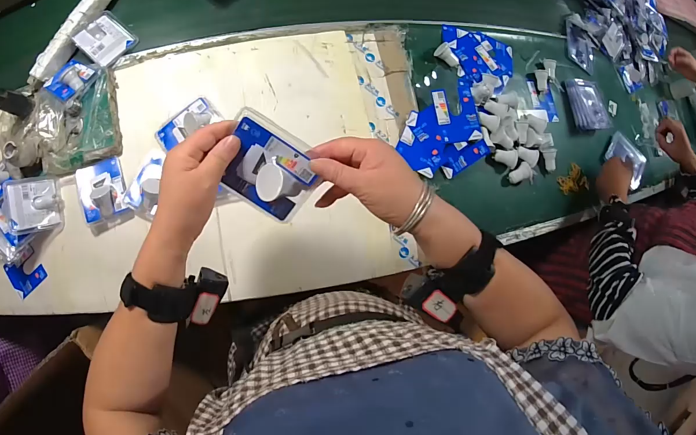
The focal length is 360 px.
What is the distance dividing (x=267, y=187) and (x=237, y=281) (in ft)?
0.712

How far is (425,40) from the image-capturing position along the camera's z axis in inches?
22.42

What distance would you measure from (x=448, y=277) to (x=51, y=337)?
2.565ft

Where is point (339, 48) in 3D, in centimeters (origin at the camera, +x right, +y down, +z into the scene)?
(-0.5, -27.3, 53.3)

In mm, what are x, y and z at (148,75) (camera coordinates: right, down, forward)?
(-307, -226, 464)

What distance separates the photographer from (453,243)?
0.313 metres

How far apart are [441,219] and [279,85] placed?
0.341 meters

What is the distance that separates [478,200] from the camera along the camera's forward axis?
1.913ft

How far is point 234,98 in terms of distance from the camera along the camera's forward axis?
49.6 centimetres

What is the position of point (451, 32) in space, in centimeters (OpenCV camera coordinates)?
(20.8, -33.5, 58.3)

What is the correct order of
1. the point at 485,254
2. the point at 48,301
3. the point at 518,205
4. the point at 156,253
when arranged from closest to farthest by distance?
the point at 156,253, the point at 485,254, the point at 48,301, the point at 518,205

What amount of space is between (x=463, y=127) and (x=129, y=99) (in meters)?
0.540

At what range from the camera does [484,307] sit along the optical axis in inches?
12.85

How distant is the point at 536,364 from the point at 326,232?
1.129 feet

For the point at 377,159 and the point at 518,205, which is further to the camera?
the point at 518,205

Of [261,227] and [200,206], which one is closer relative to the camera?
[200,206]

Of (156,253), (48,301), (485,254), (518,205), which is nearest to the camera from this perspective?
(156,253)

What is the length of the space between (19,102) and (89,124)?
0.129 m

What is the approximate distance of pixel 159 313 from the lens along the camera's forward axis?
0.281m

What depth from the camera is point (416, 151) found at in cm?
55.3

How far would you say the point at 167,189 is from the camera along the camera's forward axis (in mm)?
281

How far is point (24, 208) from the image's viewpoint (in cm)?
37.3

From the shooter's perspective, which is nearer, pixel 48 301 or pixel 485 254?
pixel 485 254
